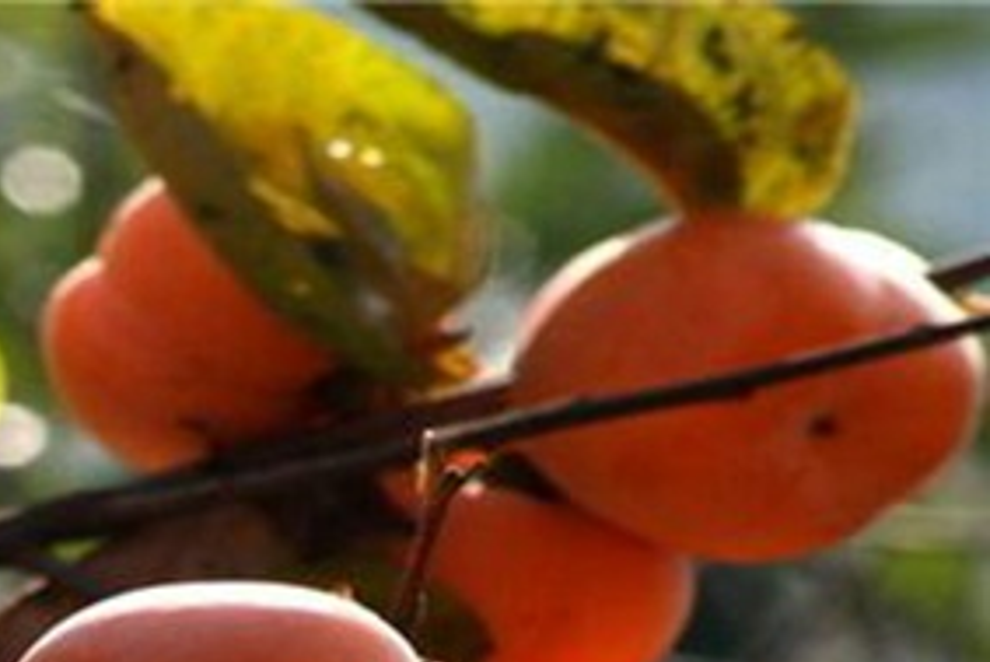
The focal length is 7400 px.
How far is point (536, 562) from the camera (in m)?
1.260
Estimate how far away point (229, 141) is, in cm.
129.6
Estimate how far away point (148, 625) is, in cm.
97.2
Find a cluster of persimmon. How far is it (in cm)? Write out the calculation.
Position in the image: (589, 485)
Endpoints: (50, 373), (960, 443)
Apparent size = √((960 - 50)² + (443 - 373)²) = 913 px
Physical size ≈ 15.5 cm
Depth = focal length · physical size / apparent size = 7400 · 15.5 / 913 = 125.6 cm
